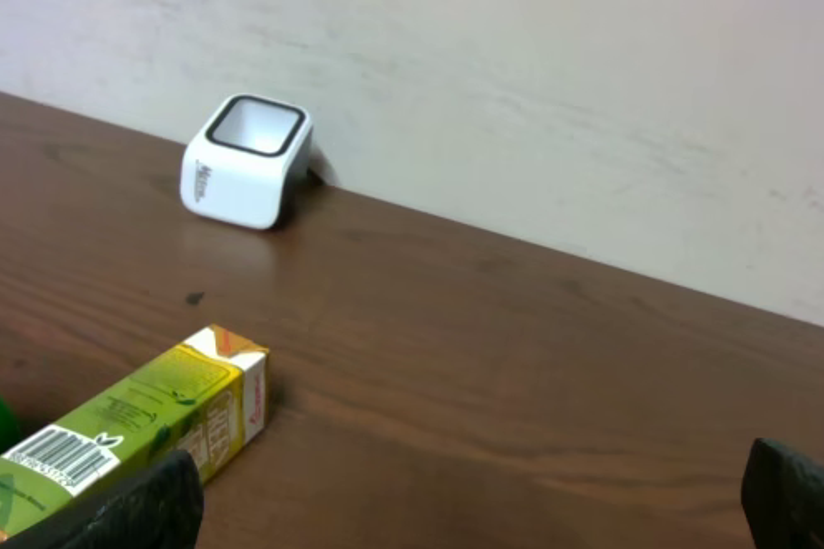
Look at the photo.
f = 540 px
1. Horizontal alignment with the green packet requires moving which way, left or right?
The green packet is positioned to the gripper's left.
2. How far forward along the approach axis does the barcode sit relative to the gripper's fingertips, in centimeters?
Looking down the gripper's axis, the fingertips are behind the barcode by 7.9 cm.
3. Is the barcode leftwards compared to the claw? True or false?
true
